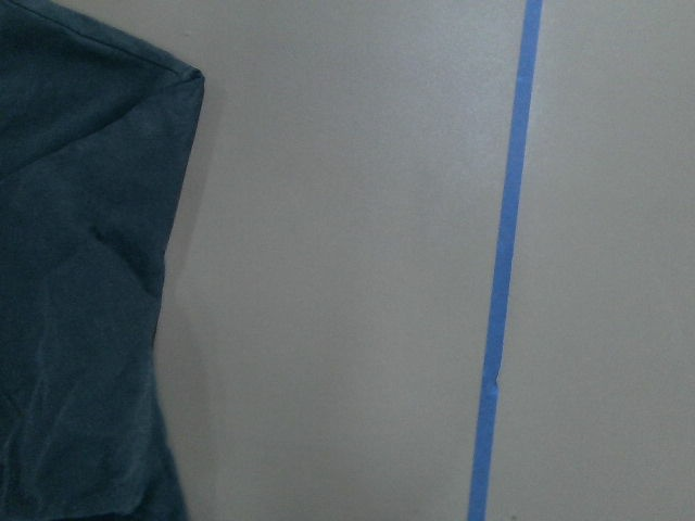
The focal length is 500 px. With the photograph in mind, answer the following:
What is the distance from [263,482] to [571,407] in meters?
0.183

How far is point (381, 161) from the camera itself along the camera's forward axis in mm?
310

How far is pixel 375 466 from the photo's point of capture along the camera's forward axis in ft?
0.949

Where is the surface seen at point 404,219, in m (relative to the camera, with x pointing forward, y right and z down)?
(0.306, 0.034, -0.024)

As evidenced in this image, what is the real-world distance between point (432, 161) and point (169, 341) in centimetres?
19.4

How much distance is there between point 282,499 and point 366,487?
4.9 centimetres

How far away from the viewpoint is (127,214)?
30.6 centimetres

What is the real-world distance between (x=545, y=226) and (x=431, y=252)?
0.070 meters

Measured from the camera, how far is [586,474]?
11.21 inches

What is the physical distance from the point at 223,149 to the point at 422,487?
23.6 cm

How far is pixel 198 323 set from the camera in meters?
0.303

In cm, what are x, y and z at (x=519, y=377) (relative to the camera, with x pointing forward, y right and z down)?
(29.2, 9.9, 6.9)

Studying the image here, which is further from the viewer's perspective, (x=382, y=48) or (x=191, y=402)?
(x=382, y=48)

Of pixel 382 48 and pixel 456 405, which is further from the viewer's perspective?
pixel 382 48

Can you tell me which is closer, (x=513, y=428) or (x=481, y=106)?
(x=513, y=428)

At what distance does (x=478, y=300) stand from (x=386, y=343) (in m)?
0.061

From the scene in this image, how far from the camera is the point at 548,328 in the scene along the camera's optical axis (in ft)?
0.968

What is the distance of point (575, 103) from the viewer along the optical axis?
31.0 cm

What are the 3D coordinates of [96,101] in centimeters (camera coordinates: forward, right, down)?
(32.0, -16.1, -10.0)

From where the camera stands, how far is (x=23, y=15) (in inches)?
12.62

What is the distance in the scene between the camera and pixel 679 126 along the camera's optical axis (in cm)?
30.6
